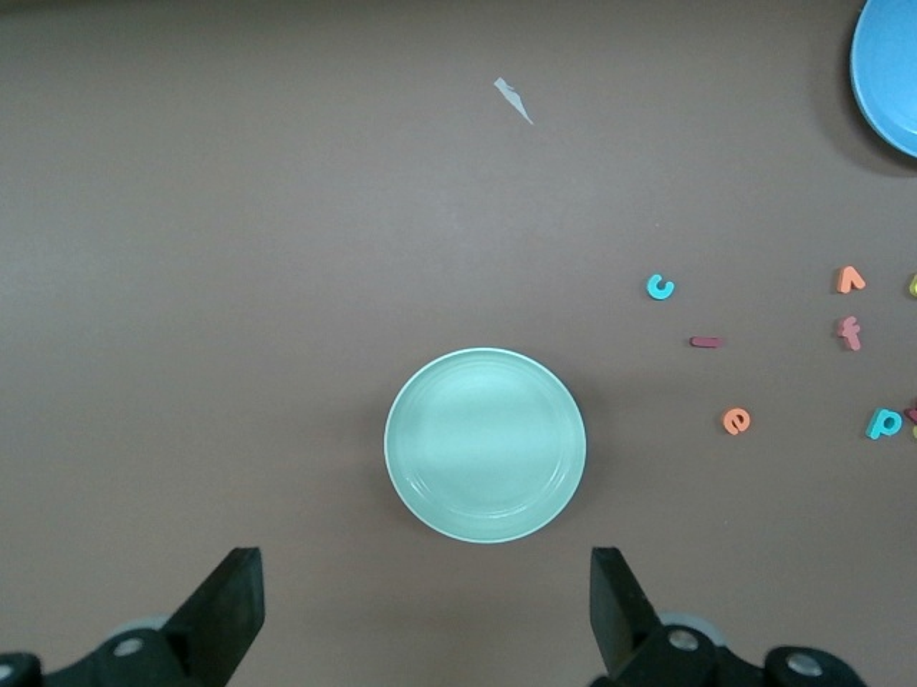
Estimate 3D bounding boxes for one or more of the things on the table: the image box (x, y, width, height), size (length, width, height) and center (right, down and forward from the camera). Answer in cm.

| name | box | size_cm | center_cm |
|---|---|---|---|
| mint green plate | [384, 348, 202, 194] | [19.1, 19.1, 2.0] | [2.6, 10.3, 55.6] |

